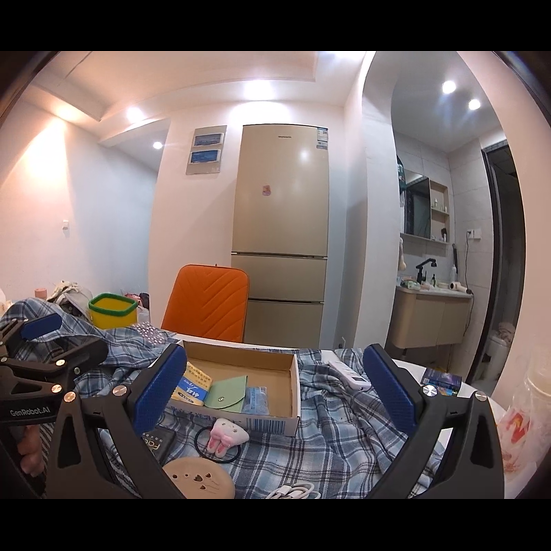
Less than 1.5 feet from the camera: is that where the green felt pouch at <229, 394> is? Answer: Yes
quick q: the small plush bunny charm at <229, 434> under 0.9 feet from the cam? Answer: Yes
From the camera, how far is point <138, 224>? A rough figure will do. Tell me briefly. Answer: Approximately 9 feet.
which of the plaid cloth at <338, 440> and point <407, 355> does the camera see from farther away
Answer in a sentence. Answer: That would be point <407, 355>.
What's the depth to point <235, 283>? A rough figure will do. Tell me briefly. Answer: 2 feet.
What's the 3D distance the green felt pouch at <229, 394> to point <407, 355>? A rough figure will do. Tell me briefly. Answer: Estimated: 6 feet.
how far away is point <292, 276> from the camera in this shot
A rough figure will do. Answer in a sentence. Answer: That's 4 feet.
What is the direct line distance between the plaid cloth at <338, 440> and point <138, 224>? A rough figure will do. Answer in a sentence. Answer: That's roughly 12 feet.
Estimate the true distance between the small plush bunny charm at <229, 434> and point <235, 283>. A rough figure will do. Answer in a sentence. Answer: I get 2 feet.
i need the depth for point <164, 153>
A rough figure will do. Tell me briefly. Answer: 5 feet or so.
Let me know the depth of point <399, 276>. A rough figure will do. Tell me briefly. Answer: Approximately 5 feet.
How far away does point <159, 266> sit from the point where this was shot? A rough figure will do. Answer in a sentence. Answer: Point <159, 266> sits about 5 feet away.
